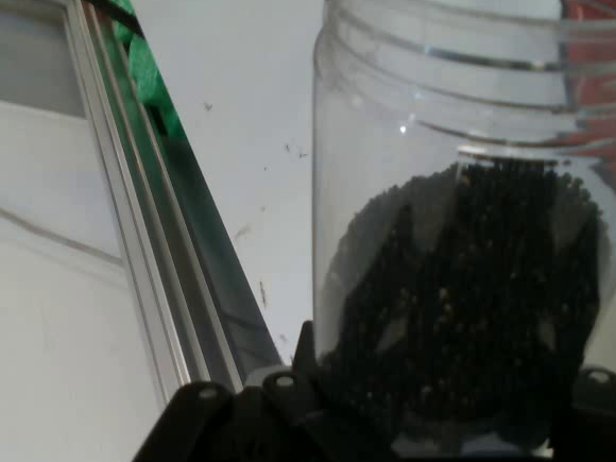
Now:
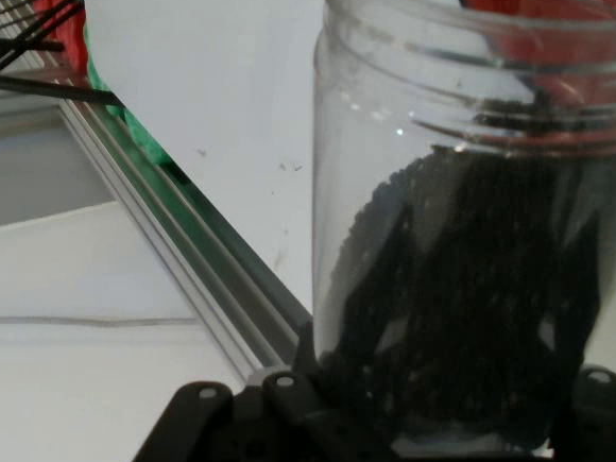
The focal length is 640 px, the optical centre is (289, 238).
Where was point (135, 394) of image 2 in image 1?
[34, 306]
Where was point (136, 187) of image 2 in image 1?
[114, 114]
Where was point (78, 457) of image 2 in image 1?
out of view
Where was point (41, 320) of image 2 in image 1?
out of view
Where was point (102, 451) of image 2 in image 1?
out of view
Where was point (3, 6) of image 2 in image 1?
out of view
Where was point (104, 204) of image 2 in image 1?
[72, 117]
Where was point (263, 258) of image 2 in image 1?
[227, 226]
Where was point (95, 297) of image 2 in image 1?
[30, 199]
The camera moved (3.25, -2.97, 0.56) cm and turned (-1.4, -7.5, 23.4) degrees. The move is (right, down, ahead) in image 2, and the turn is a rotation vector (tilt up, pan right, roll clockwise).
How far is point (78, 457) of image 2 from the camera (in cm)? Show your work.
Same point in image 1: out of view, so can't triangulate
Depth by eye ≈ 58.0 cm
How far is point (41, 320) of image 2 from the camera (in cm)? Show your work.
Same point in image 1: out of view, so can't triangulate
Depth by eye ≈ 70.2 cm
